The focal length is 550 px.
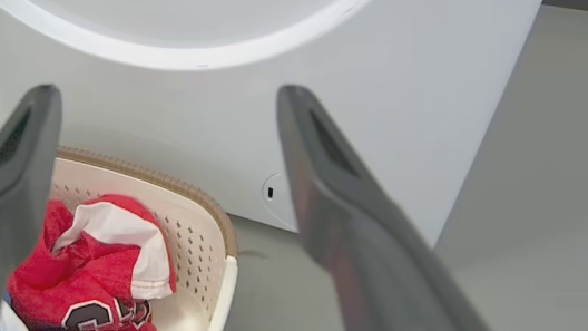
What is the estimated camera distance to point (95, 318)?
49.8 cm

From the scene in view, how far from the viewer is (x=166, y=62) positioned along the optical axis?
0.485 metres

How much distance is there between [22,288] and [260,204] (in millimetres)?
253

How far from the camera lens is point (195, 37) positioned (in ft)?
1.545

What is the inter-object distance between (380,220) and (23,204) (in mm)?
54

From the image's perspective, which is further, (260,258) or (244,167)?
(260,258)

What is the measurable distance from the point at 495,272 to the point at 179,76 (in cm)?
40.4

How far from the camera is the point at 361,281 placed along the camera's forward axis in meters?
0.082

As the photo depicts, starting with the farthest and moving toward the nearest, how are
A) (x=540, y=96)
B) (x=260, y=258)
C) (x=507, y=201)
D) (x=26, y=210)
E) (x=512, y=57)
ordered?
(x=540, y=96) > (x=507, y=201) > (x=260, y=258) > (x=512, y=57) > (x=26, y=210)

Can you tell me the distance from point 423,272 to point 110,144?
1.817ft

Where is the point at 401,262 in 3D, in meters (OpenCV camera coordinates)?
(0.014, 0.012, 0.082)

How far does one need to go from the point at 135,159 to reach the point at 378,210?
547 millimetres

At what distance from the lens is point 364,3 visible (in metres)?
0.399

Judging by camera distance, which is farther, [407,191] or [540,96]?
[540,96]

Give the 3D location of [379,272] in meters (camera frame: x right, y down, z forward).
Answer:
(0.011, 0.014, 0.082)

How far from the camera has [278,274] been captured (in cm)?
63.7

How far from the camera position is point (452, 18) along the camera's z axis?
0.395 metres

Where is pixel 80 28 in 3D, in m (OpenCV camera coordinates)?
(-0.202, -0.129, 0.491)

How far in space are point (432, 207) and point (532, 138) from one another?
325 mm

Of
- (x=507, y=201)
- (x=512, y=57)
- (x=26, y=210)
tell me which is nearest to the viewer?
(x=26, y=210)

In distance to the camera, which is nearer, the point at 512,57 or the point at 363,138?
the point at 512,57

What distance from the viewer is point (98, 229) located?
20.60 inches

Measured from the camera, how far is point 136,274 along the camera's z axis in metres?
0.523
